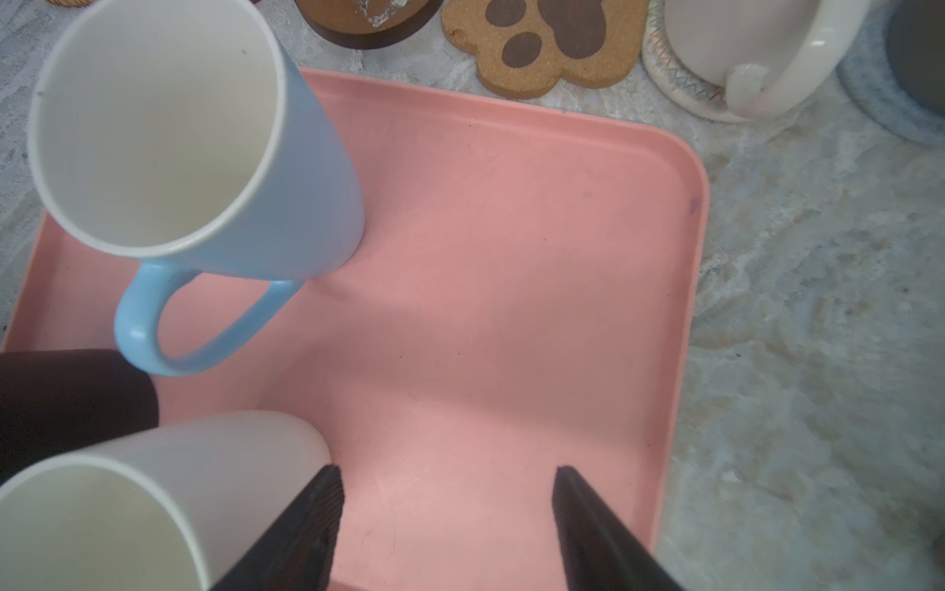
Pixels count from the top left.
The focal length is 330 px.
### what correction lines the end effector up with the light-blue mug at (x=192, y=163)? horizontal and vertical
1. right 116 mm; up 71 mm 2. left 116 mm; up 71 mm 3. left 116 mm; down 71 mm 4. right 116 mm; down 71 mm
2

### How far ahead of the fingertips, along the approach axis, is the pink tray at (x=477, y=360)?
1. 44 mm 2. 188 mm 3. 91 mm 4. 21 mm
3

### how far left right up down to get on the cream-white mug at (x=766, y=48)
1. left 146 mm; down 115 mm 2. right 146 mm; up 115 mm 3. right 146 mm; down 115 mm 4. left 146 mm; up 115 mm
2

### how much further does the gripper need to advance to be level with the light-blue mug at (x=192, y=163)
1. 57 mm 2. 35 mm 3. 22 mm 4. 93 mm
4

### How far to go forward till I'm level with the cream-white mug at (x=766, y=48)?
1. 182 mm 2. 125 mm 3. 86 mm 4. 264 mm
2

### How far must I translate sideways so my jaws align with the pink tray at (x=477, y=360)?
right 13 mm

